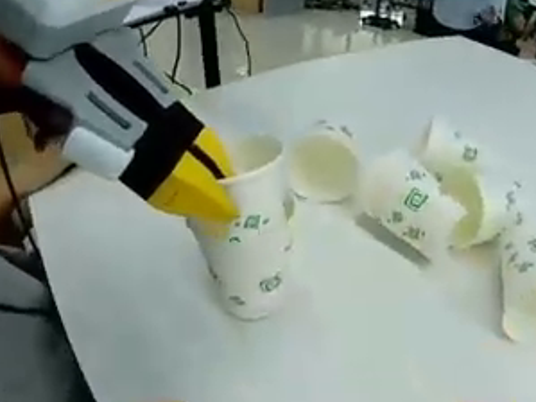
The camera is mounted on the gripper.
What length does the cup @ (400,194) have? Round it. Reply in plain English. My estimate is 0.09 metres.
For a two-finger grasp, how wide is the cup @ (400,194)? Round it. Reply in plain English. 0.06 metres or so.
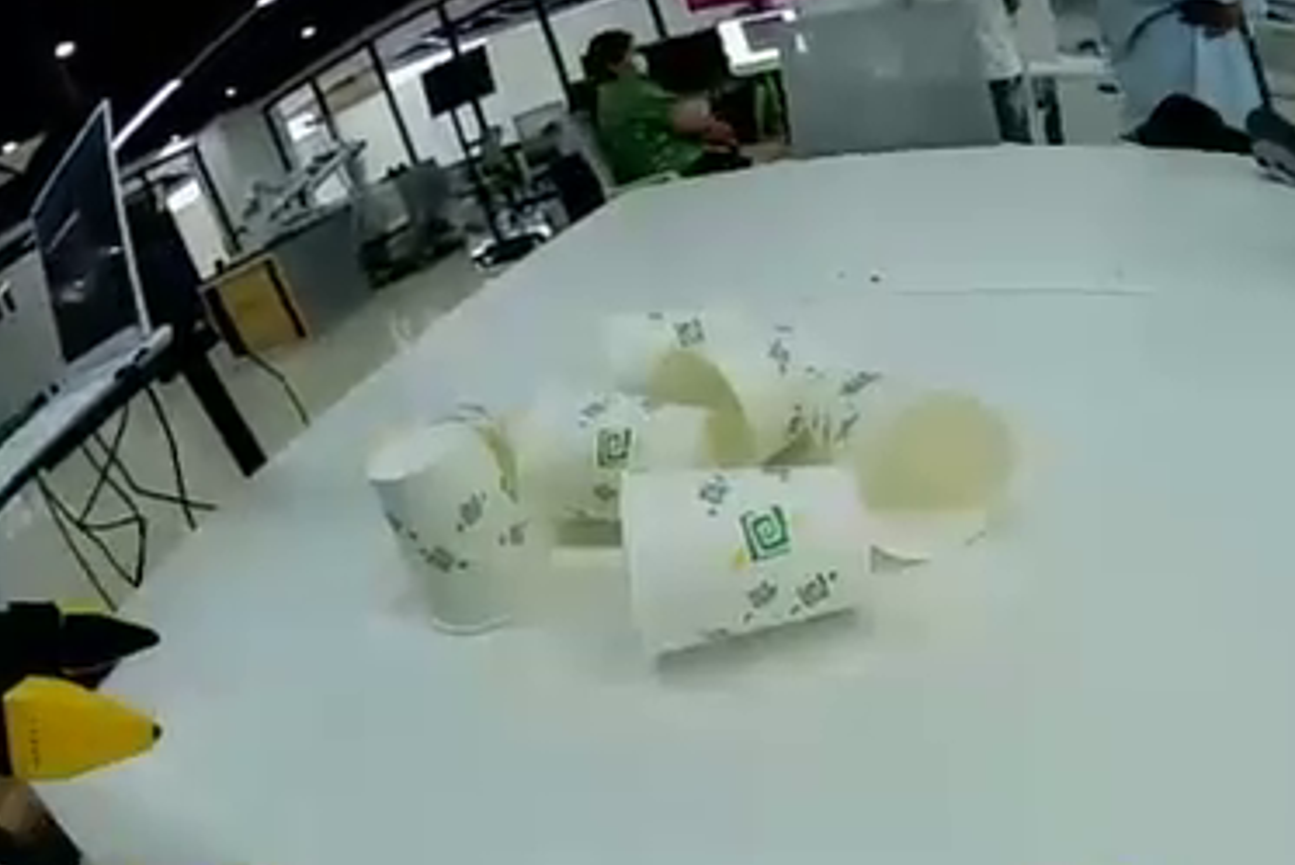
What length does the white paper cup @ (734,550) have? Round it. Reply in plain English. My estimate is 0.08 metres.
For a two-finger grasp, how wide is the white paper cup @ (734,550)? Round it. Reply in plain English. 0.06 metres or so.
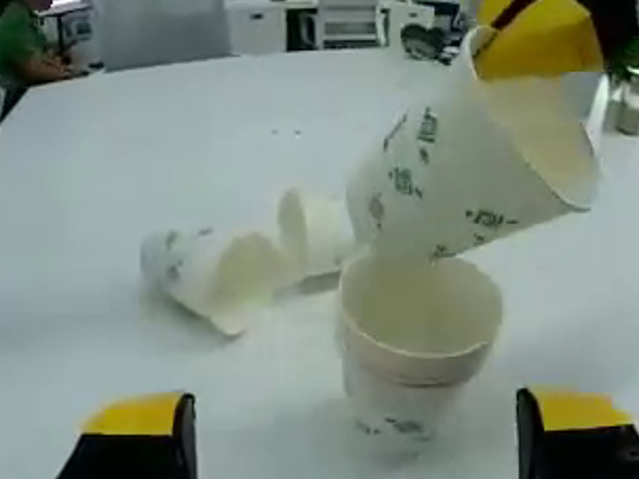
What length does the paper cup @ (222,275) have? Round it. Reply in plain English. My estimate is 0.09 metres.
